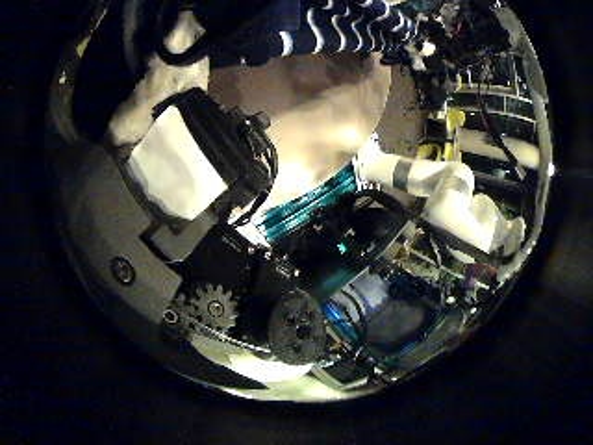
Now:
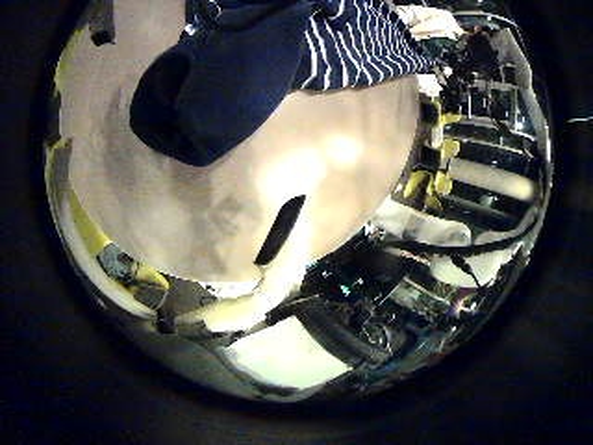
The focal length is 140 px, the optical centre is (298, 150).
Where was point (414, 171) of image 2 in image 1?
[421, 144]
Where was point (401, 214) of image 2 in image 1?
[388, 161]
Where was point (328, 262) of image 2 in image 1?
[321, 217]
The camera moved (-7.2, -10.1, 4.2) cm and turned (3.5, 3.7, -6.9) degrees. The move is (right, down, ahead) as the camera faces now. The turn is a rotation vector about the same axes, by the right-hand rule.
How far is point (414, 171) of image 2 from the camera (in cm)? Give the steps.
In image 1: (421, 144)
Lens distortion: too large to triangulate
Estimated depth ≈ 219.4 cm
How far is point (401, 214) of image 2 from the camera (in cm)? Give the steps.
In image 1: (388, 161)
Lens distortion: too large to triangulate
Estimated depth ≈ 32.1 cm
